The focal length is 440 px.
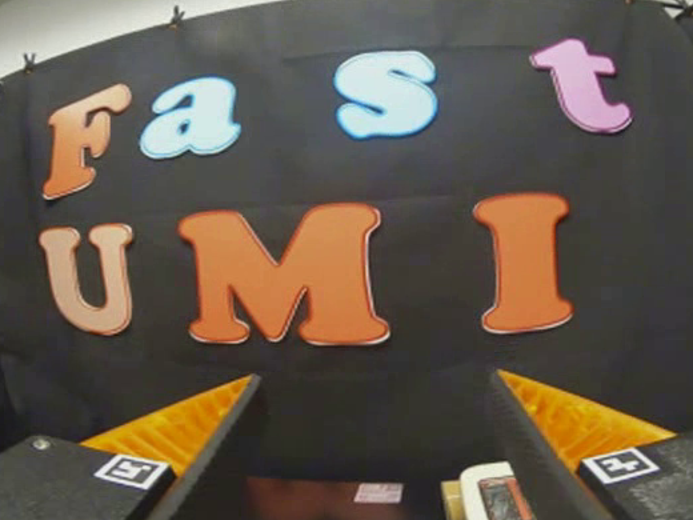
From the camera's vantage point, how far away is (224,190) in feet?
2.867

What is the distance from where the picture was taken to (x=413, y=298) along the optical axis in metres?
0.802

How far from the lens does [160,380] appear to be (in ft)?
2.804

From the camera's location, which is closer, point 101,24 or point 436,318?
point 436,318

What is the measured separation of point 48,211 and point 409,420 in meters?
1.022

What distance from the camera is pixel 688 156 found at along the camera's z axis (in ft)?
2.536

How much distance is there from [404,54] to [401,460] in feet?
3.189

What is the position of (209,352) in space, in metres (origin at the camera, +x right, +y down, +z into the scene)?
(-0.280, 0.219, 0.846)

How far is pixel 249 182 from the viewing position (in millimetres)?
868

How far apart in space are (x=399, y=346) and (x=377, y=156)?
1.384ft

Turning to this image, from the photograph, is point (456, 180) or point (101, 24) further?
point (101, 24)

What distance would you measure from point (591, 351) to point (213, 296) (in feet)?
2.491

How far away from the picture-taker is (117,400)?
0.858 m

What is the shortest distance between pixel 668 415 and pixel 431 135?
0.879 meters

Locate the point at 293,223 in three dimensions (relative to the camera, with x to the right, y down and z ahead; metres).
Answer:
(-0.104, -0.081, 0.847)

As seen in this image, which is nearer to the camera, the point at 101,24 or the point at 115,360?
the point at 115,360

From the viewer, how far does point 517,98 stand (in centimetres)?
82.9

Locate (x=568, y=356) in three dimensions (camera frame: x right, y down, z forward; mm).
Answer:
(428, 225, 759)

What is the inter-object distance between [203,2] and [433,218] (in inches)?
66.95

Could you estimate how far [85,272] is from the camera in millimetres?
907

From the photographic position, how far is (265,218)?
853 millimetres
